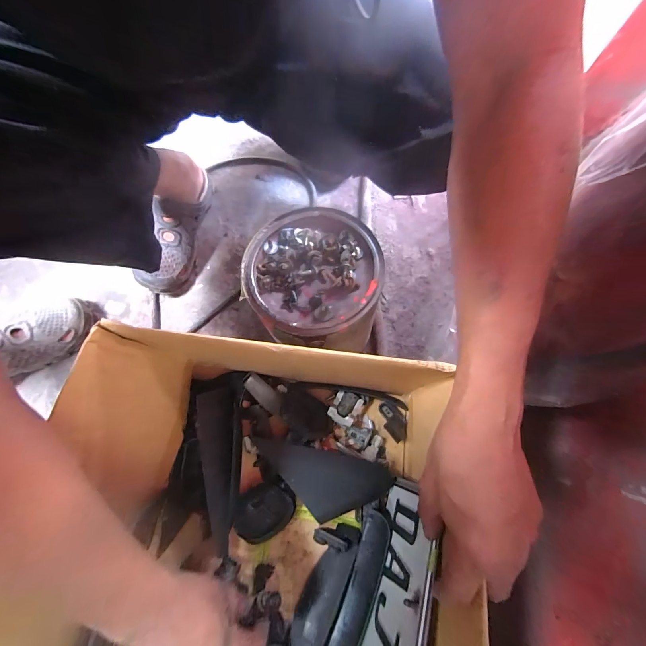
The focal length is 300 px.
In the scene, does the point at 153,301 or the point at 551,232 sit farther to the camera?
the point at 153,301

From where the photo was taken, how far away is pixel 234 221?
0.58m

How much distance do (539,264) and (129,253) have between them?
1.513ft

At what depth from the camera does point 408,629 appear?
270mm

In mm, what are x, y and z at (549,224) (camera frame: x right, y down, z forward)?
(151, -66, 202)

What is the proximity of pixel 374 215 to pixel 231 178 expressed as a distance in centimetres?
30.0

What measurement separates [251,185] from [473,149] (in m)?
0.49

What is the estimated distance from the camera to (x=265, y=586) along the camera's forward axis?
0.38 meters

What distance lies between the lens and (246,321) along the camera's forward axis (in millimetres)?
528

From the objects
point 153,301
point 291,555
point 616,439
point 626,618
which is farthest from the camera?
point 153,301

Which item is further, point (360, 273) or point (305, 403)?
point (305, 403)

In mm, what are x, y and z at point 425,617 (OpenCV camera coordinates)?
(87, 249, 256)

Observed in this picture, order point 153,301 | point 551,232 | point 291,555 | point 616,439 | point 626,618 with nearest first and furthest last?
point 551,232 → point 626,618 → point 616,439 → point 291,555 → point 153,301

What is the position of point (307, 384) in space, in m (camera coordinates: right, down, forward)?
(-0.022, 0.088, 0.431)

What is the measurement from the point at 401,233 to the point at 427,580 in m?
0.51

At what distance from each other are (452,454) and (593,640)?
0.26 meters

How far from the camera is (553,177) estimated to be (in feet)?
0.64

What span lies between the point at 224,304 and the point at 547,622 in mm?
590

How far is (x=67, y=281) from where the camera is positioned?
517mm

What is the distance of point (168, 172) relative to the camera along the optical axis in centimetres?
50.4

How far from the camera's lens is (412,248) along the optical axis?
56.7 centimetres

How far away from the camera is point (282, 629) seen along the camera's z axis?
0.36 m

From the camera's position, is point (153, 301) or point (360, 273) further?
point (153, 301)
